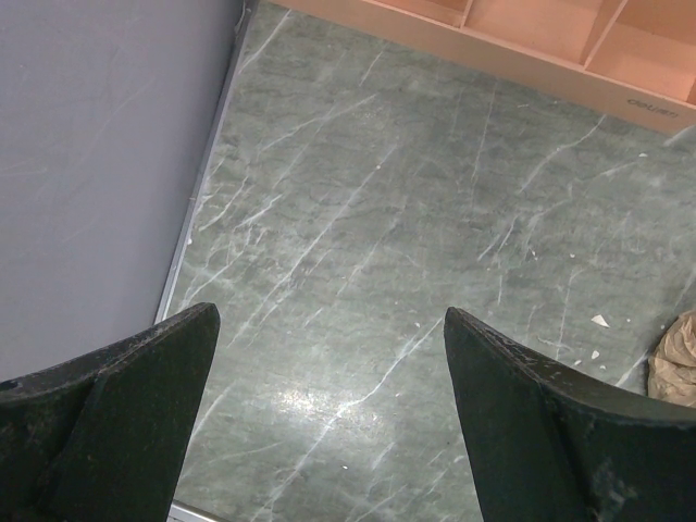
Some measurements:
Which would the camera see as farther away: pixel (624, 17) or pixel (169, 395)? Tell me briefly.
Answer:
That would be pixel (624, 17).
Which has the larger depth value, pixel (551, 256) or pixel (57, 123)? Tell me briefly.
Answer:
Pixel (551, 256) is farther.
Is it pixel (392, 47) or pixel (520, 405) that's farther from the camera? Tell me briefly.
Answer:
I think pixel (392, 47).
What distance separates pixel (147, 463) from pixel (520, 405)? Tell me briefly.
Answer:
My estimate is 8.5 centimeters.
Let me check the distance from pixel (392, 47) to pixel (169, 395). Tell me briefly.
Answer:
Somewhere around 28.9 centimeters.
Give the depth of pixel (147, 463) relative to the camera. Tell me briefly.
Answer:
It's about 9.9 centimeters away.
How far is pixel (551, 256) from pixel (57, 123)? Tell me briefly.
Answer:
roughly 31.4 centimeters
